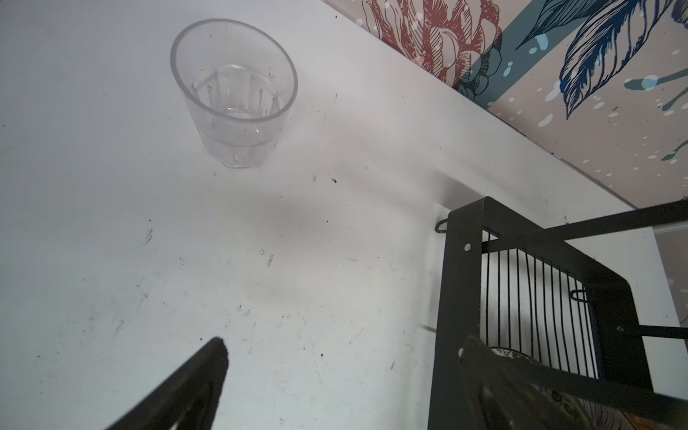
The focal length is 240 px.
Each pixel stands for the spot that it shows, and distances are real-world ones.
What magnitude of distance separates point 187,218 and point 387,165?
0.231 meters

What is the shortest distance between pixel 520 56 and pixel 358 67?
282mm

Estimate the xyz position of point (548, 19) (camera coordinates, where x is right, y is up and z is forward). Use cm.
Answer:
(30.5, 26.3, 35.7)

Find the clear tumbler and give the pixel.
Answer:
(234, 92)

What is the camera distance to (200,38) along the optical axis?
0.175m

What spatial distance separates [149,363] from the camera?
0.580ft

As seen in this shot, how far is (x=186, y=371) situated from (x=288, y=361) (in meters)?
0.155

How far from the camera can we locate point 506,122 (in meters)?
0.502

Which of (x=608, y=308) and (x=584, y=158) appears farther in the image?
(x=584, y=158)

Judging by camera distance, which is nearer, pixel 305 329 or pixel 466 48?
pixel 305 329

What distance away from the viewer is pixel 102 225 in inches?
7.45

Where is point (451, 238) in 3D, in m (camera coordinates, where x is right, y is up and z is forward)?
(0.125, -0.030, 0.279)

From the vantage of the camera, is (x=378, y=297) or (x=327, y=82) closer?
(x=378, y=297)

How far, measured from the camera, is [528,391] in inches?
2.51

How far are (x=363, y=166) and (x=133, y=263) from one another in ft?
0.782

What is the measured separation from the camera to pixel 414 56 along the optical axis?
437 millimetres

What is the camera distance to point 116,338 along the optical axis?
17.4 centimetres

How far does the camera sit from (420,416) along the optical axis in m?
0.241
